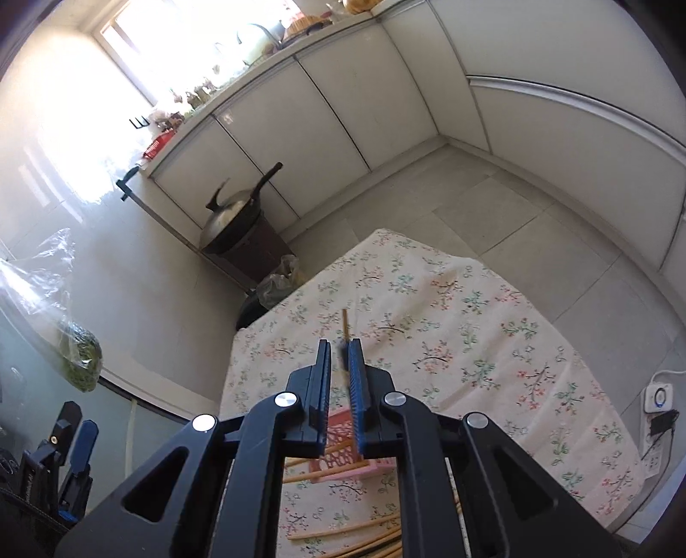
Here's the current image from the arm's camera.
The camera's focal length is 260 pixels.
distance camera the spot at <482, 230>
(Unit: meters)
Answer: 0.735 meters
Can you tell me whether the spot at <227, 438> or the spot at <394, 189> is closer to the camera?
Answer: the spot at <227, 438>
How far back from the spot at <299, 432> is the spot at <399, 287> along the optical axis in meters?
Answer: 0.363 meters
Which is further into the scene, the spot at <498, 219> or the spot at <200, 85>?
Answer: the spot at <200, 85>
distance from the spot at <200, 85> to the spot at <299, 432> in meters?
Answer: 1.810 meters
